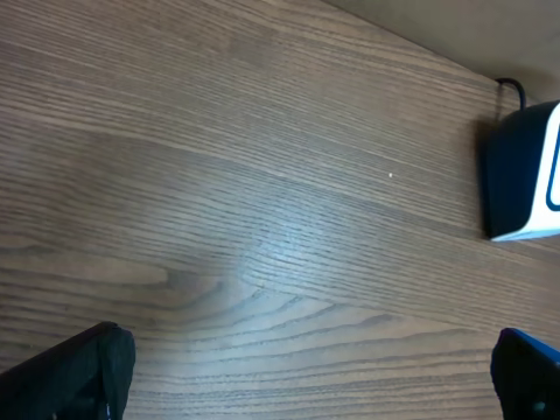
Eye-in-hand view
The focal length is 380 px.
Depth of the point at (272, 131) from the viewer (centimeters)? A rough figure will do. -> approx. 31 centimeters
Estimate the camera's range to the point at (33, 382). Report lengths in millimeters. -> approx. 69 millimeters
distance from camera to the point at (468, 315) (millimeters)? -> approx. 342 millimeters
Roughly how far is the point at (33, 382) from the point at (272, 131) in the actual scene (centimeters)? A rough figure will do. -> approx. 26 centimeters
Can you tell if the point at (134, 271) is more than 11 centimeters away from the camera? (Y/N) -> Y
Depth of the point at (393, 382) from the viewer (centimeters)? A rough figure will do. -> approx. 31 centimeters
